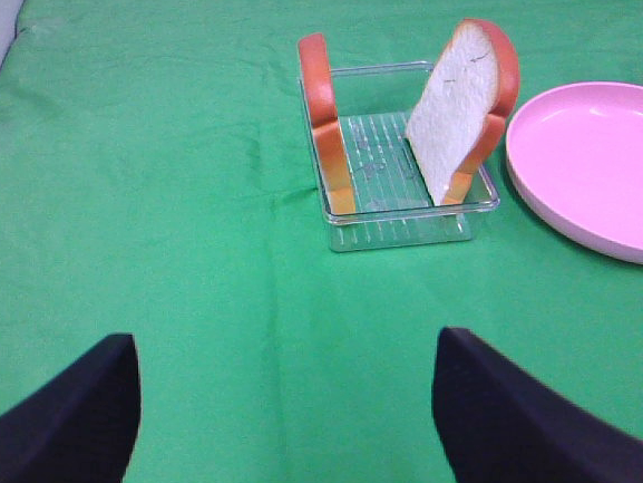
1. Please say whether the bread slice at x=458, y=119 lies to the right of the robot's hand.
yes
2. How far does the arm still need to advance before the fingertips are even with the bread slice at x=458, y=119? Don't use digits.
thirty-three centimetres
